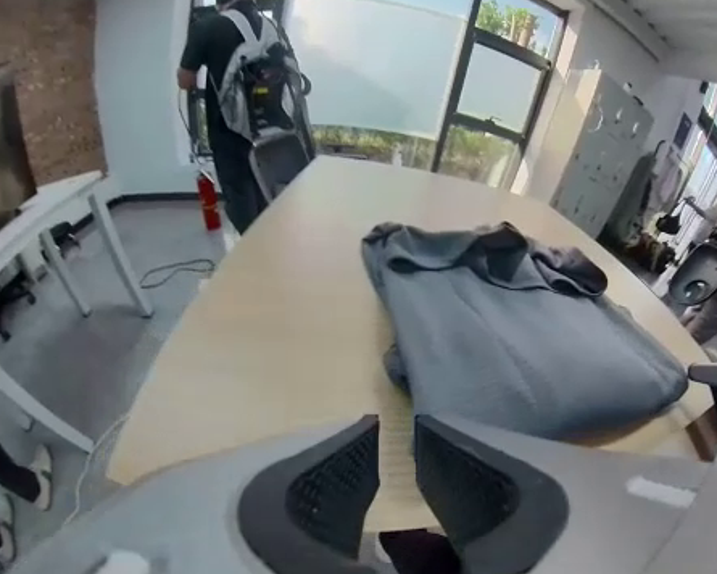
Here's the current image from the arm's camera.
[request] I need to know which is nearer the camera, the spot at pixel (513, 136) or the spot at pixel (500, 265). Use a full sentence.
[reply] Of the spot at pixel (513, 136) and the spot at pixel (500, 265), the camera is closer to the spot at pixel (500, 265).
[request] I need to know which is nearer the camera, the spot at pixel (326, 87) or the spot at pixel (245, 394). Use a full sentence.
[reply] Of the spot at pixel (326, 87) and the spot at pixel (245, 394), the camera is closer to the spot at pixel (245, 394).
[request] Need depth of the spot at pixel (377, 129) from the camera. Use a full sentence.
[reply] The distance between the lens and the spot at pixel (377, 129) is 2.15 m.
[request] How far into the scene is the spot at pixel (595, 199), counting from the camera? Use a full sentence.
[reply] The scene depth at the spot at pixel (595, 199) is 1.58 m.
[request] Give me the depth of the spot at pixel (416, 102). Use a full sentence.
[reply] The spot at pixel (416, 102) appears at a camera distance of 1.94 m.
